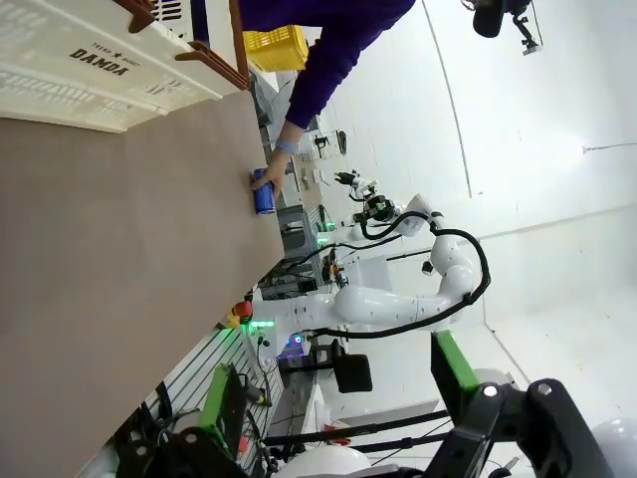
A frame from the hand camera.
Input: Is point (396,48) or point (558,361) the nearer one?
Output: point (558,361)
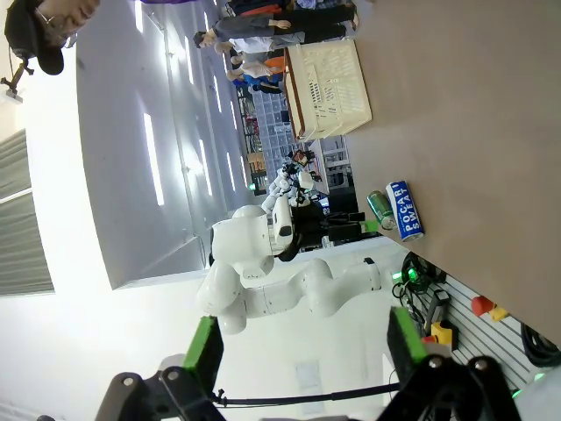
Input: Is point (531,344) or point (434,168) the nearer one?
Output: point (531,344)
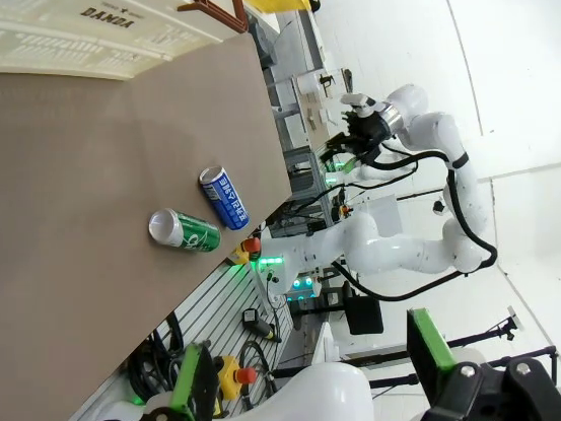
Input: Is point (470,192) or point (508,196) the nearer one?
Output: point (470,192)
